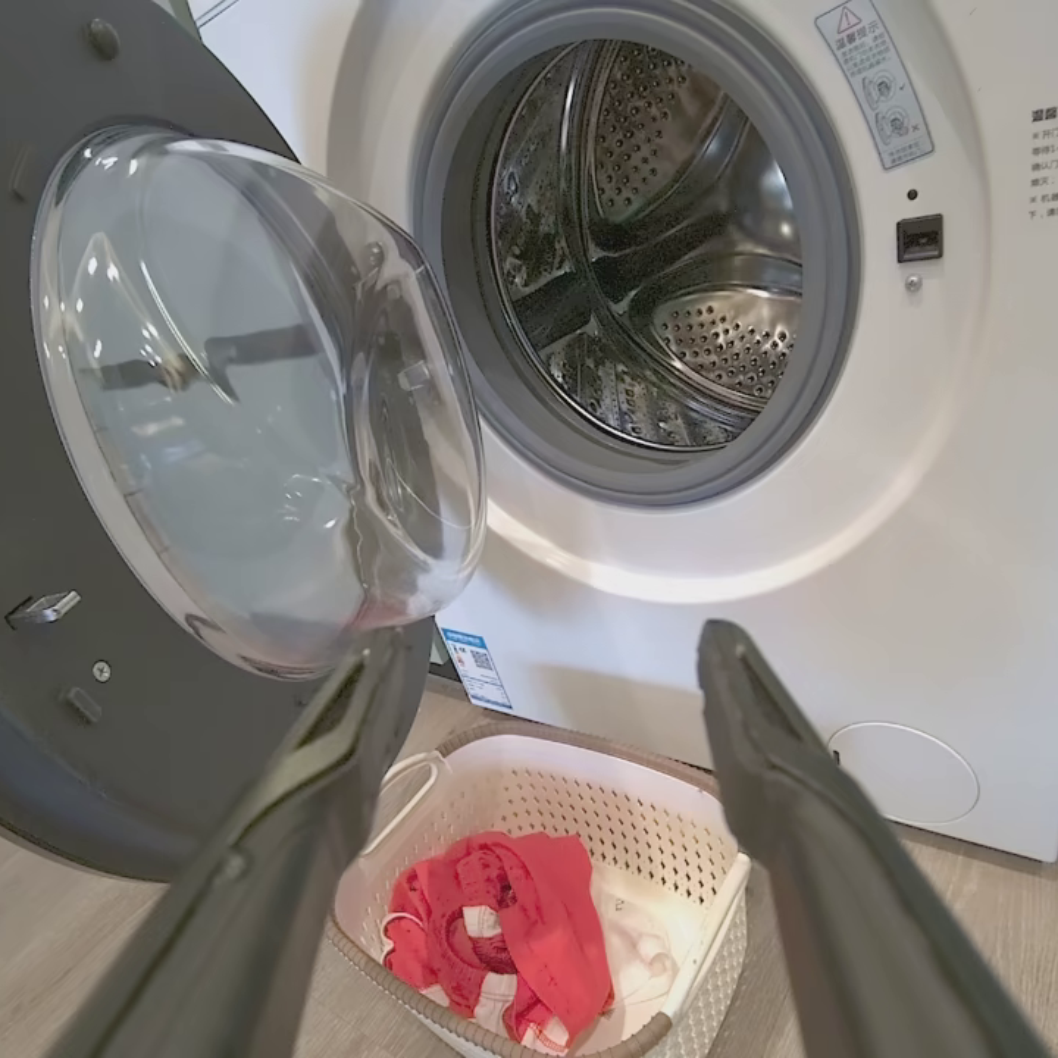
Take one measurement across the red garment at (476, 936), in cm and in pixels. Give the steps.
Real size: about 16.0 cm
Edge pixels: (385, 936), (603, 936)
Apparent size = 603 - 385 = 218 px
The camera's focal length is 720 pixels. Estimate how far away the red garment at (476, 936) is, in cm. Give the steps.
Distance = focal length * real size / apparent size = 720 * 16.0 / 218 = 52.8 cm
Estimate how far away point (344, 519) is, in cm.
35.0
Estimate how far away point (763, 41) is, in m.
0.36
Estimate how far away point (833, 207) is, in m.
0.38
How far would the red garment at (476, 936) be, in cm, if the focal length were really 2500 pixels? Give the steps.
Distance = focal length * real size / apparent size = 2500 * 16.0 / 218 = 183.5 cm
